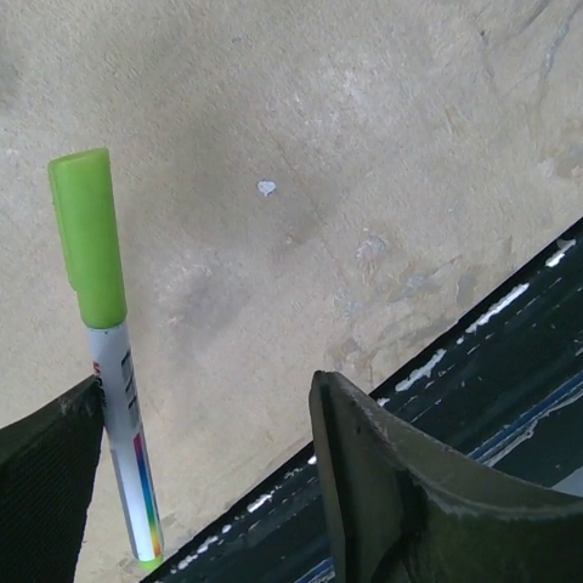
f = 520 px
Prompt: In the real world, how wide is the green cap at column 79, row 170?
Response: 12mm.

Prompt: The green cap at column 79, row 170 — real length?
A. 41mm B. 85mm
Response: A

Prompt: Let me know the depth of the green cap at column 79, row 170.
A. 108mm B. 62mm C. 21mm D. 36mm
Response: A

